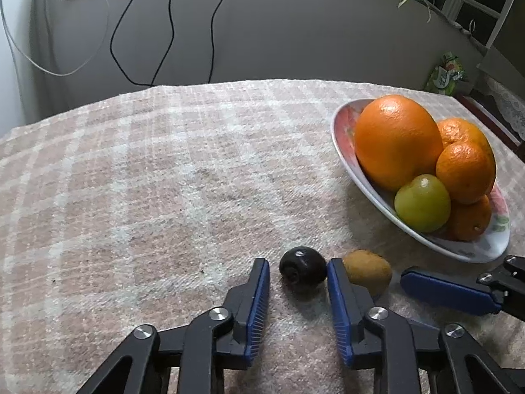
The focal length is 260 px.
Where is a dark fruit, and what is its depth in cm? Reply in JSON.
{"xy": [302, 265], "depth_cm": 11.7}
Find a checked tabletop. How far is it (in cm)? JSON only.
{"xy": [138, 182], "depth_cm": 14.3}
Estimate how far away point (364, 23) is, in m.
0.53
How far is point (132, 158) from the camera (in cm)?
15.4
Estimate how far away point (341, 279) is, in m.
0.10
